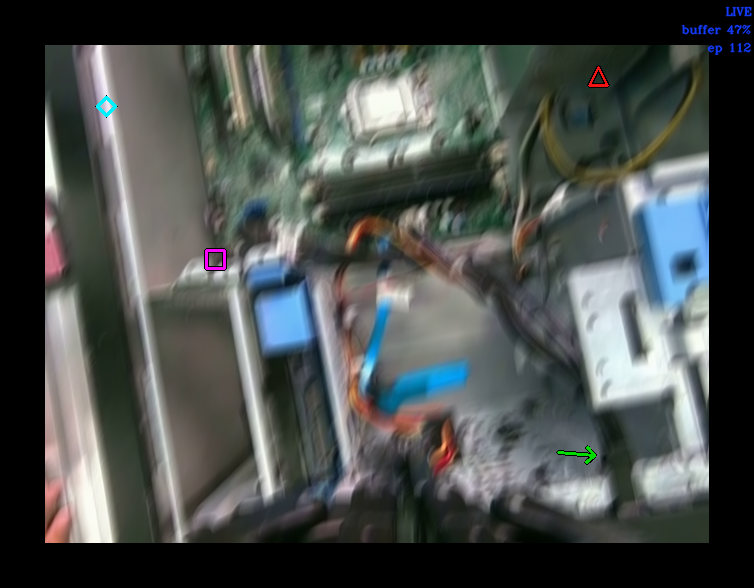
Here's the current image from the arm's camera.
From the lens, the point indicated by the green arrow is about 221 mm away.
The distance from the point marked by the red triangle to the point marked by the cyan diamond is 324 mm.
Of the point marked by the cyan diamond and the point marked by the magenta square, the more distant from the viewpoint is the point marked by the magenta square.
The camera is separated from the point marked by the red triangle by 304 mm.
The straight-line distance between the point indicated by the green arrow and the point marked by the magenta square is 292 mm.
